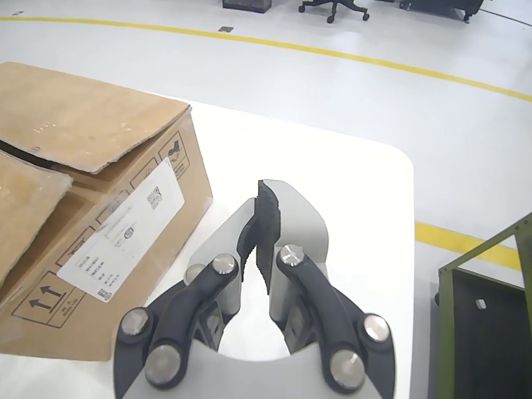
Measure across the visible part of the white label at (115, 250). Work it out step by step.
True size ≈ 12.7 cm
Opposite edges: (80, 289), (178, 184)
Apparent size = √((178 - 80)² + (289 - 184)²) = 144 px
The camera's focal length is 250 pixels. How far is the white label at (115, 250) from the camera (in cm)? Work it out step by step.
Depth = focal length · true size / apparent size = 250 · 12.7 / 144 = 22.0 cm
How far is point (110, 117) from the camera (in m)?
0.227
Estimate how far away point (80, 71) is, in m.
1.767
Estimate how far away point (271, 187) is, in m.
0.116
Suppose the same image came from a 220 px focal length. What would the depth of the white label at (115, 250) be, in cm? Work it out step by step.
Depth = focal length · true size / apparent size = 220 · 12.7 / 144 = 19.4 cm
